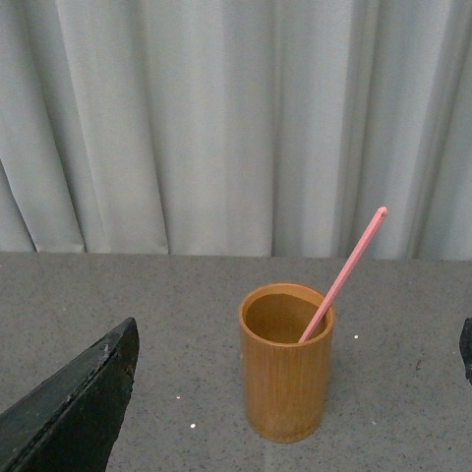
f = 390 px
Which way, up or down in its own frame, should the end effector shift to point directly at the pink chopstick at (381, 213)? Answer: It's down.
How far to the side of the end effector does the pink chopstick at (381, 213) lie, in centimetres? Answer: That's 8.2 cm to the right.
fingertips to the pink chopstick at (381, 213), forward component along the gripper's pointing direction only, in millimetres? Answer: Approx. 189 mm.
